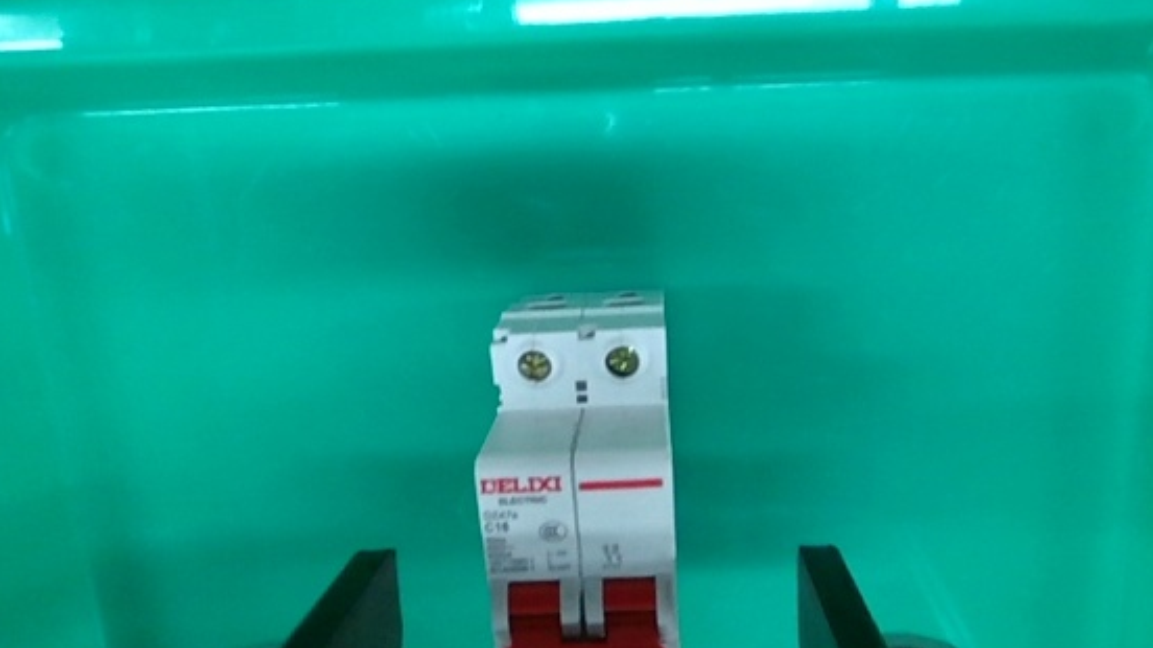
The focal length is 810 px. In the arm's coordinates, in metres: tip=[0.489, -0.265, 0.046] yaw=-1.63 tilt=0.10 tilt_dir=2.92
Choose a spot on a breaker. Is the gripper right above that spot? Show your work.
Breaker: at (573, 469)
Where the gripper would land: (597, 573)
Offset right in the image ≈ -0.003 m
Offset up in the image ≈ 0.029 m
Image right, in the arm's axes = (cos(yaw), sin(yaw)) = (cos(-1.63), sin(-1.63)) = (-0.059, -0.998)
Image up, in the arm's axes = (-sin(yaw), cos(yaw)) = (0.998, -0.059)
Move = offset right × image right + offset up × image up = -0.003 × (-0.059, -0.998) + 0.029 × (0.998, -0.059) = (0.029, 0.001) m
New position = tip + move = (0.489, -0.265) + (0.029, 0.001) = (0.518, -0.264) m
Length of the move = √(0.029² + 0.001²) = 0.029 m
Lined up (within 0.02 m)? 0.029 ≥ 0.02, so no
